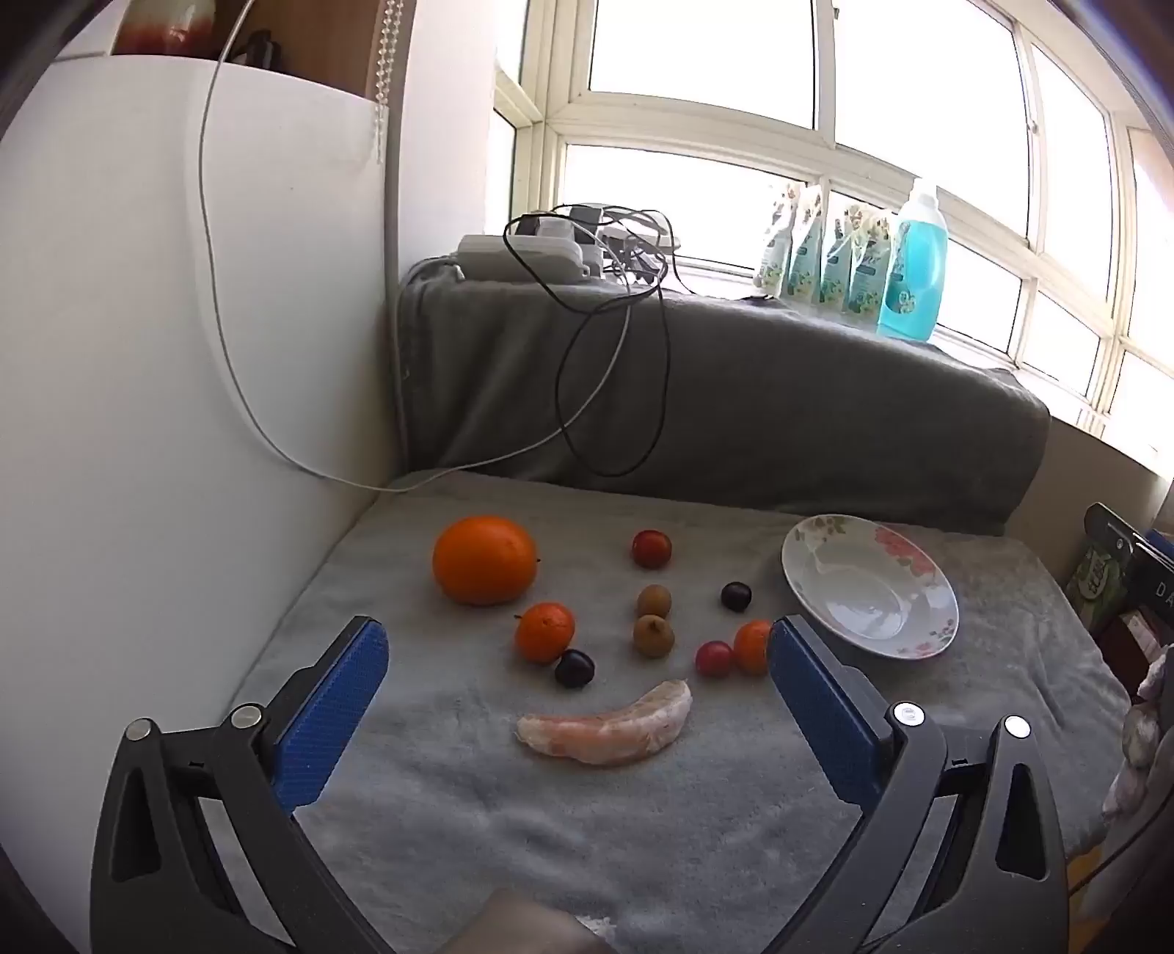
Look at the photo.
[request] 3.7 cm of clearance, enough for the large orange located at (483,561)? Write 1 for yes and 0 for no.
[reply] 0
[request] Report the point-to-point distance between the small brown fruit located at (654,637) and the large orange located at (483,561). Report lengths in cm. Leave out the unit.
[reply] 12.5
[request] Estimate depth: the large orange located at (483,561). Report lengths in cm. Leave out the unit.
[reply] 29.7
